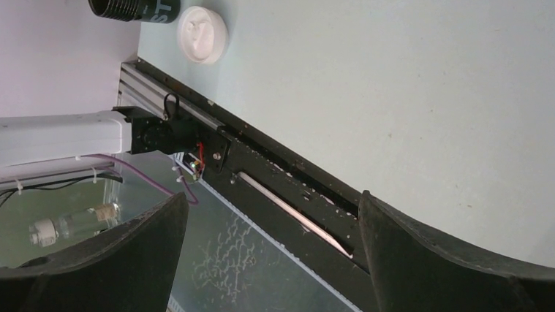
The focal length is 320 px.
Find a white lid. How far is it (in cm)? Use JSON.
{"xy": [202, 31], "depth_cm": 53.0}
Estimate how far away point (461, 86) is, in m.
0.336
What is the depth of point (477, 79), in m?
0.326
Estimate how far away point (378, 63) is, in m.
0.388
